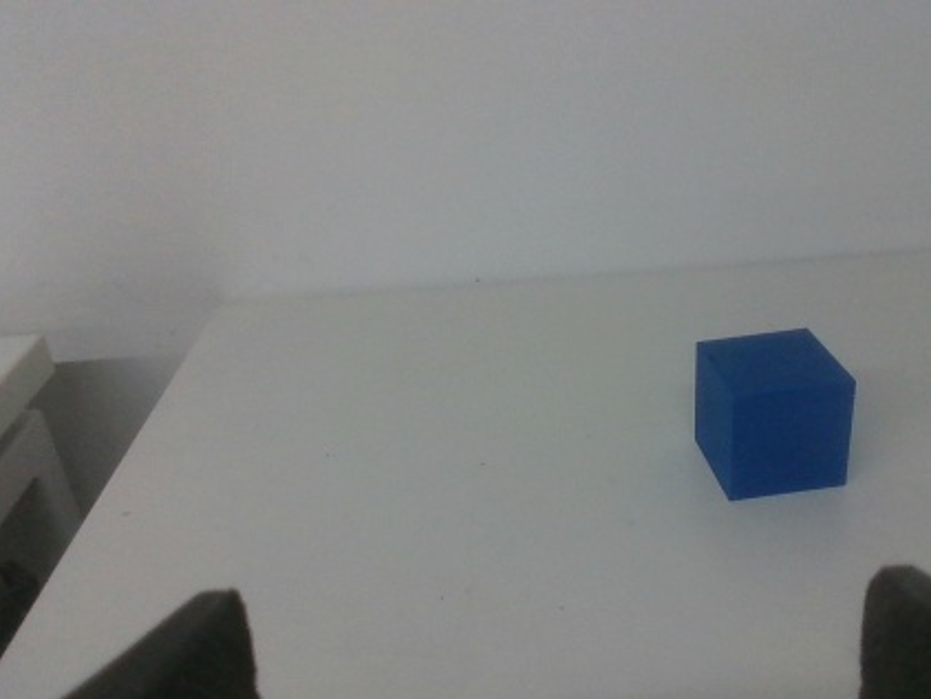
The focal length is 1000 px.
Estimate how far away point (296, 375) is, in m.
0.554
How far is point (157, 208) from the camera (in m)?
0.612
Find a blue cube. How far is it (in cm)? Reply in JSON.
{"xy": [777, 389], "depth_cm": 39.2}
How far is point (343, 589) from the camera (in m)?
0.388
